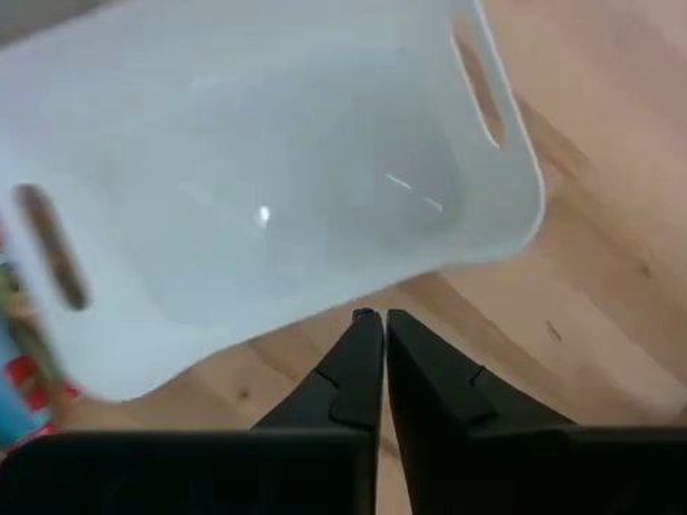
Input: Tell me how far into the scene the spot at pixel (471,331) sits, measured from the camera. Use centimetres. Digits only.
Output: 25.4
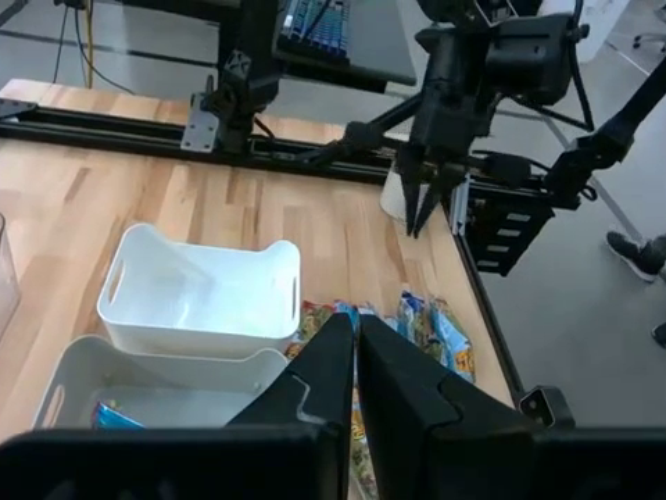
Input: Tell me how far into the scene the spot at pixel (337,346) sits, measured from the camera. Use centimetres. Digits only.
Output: 8.5
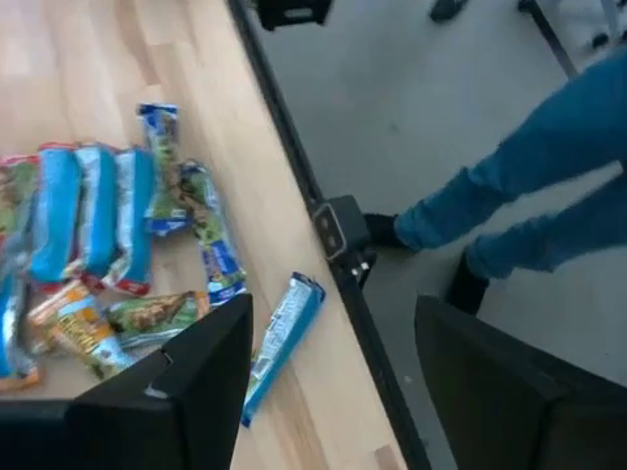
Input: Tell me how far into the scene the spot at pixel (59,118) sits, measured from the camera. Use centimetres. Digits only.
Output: 37.0
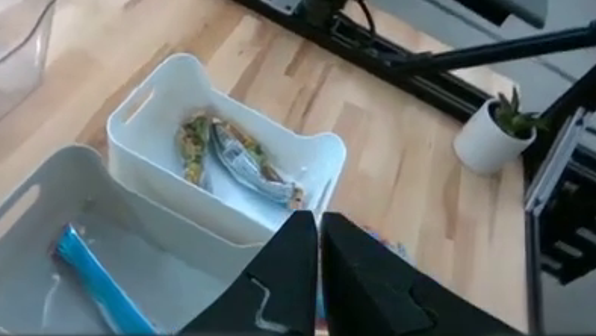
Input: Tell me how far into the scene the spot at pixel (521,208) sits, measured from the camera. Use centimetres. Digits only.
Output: 64.7
